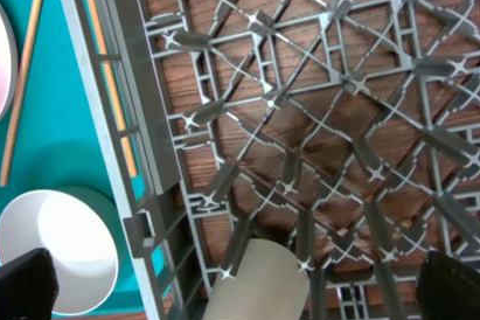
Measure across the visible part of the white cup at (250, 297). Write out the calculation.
Real span ~ 6.6 cm
Endpoints: (214, 284), (299, 316)
Span in pixels = sqrt((299 - 214)**2 + (316 - 284)**2) = 91 px
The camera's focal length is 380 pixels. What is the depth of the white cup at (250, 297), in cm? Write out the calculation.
Distance from the camera = focal length * real span / span in pixels = 380 * 6.6 / 91 = 27.6 cm
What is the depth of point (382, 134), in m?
0.296
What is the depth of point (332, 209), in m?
0.316
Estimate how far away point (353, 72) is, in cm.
28.6
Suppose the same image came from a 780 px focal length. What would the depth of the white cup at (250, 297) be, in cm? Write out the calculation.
Distance from the camera = focal length * real span / span in pixels = 780 * 6.6 / 91 = 56.6 cm
